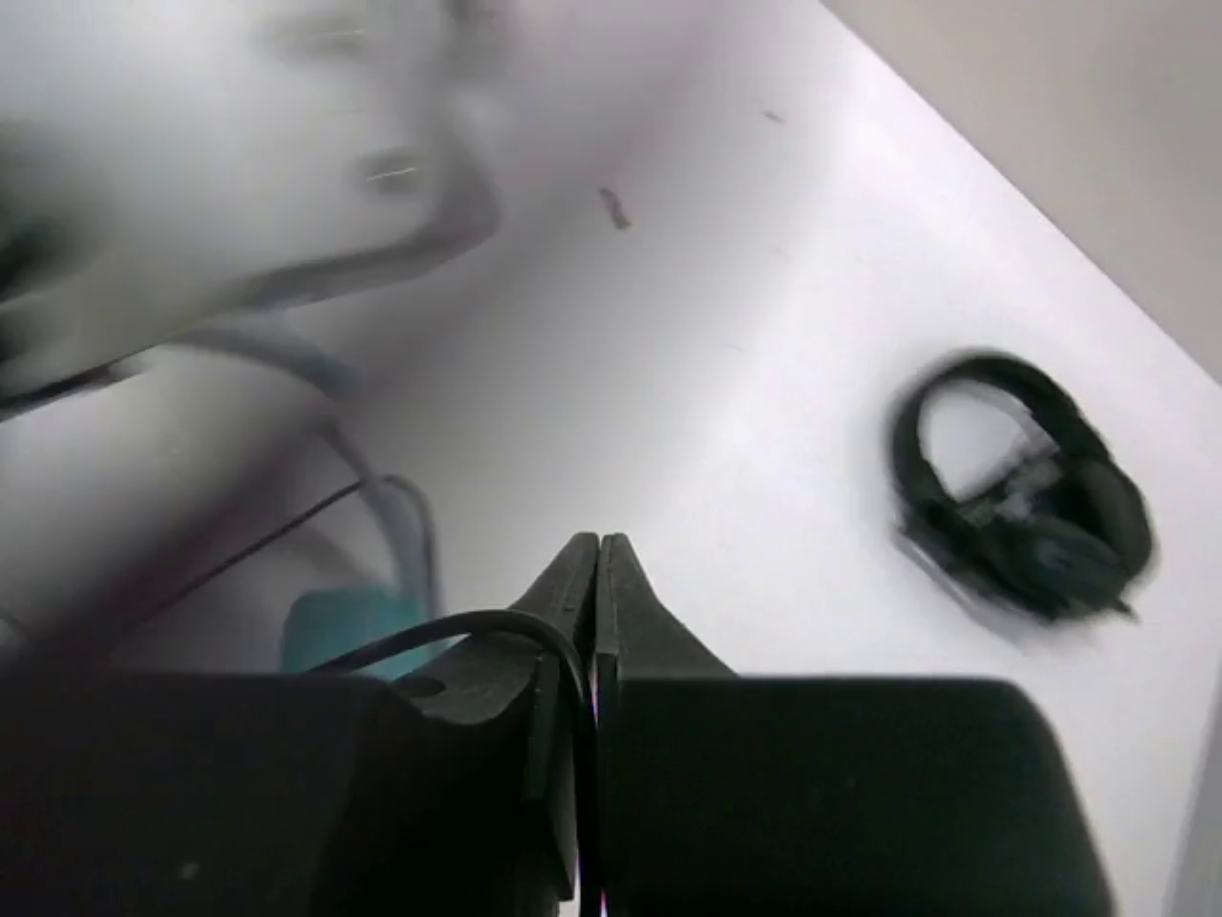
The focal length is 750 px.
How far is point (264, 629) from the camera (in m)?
0.342
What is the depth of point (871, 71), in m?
0.618
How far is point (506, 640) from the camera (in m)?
0.090
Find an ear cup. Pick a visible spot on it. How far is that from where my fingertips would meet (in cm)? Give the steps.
Where the fingertips would meet: at (598, 549), depth ≈ 14.9 cm
Ear cup: at (1114, 497), depth ≈ 47.0 cm
Ahead = object depth - fingertip depth = 47.0 - 14.9 = 32.1 cm
Right of the fingertips ≈ 31.4 cm
Down from the fingertips ≈ 0.9 cm
Straight-line distance = sqrt(ahead^2 + right^2 + down^2) = sqrt(32.1^2 + 31.4^2 + 0.9^2) = 44.9 cm
